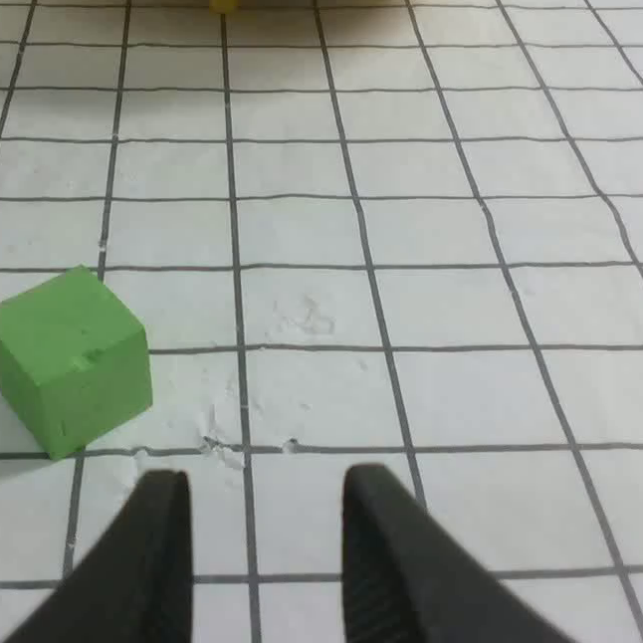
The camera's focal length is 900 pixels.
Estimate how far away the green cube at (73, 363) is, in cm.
25.7
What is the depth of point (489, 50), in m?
0.43
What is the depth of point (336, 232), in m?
0.33
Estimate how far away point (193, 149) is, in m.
0.37
